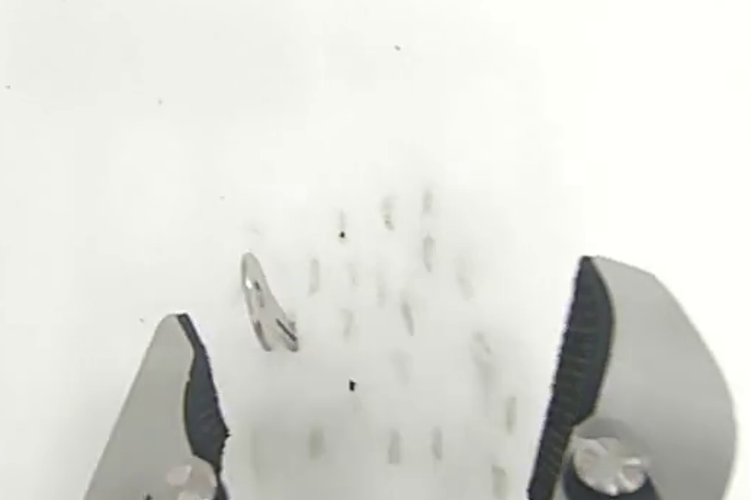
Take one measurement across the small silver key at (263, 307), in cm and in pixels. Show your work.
Actual span ≈ 2.2 cm
Endpoints: (240, 269), (288, 350)
Span in the image = √((288 - 240)² + (350 - 269)²) = 94 px
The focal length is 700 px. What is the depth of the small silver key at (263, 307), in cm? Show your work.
Depth = focal length × actual span / span in the image = 700 × 2.2 / 94 = 16.4 cm
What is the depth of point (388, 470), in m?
0.15
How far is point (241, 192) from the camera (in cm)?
16.2
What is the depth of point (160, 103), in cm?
16.6
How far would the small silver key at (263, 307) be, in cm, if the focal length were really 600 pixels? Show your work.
Depth = focal length × actual span / span in the image = 600 × 2.2 / 94 = 14.0 cm
